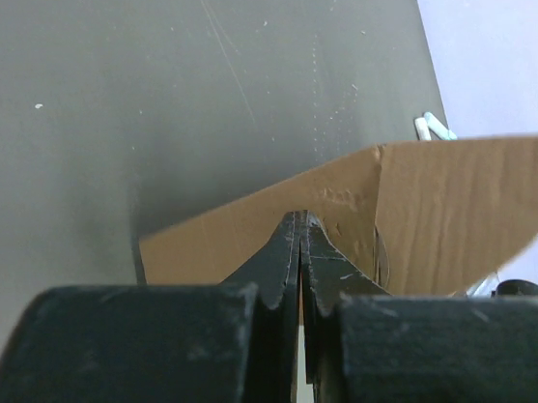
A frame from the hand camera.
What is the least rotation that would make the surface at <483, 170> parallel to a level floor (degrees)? ~66°
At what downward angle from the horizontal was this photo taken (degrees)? ~46°
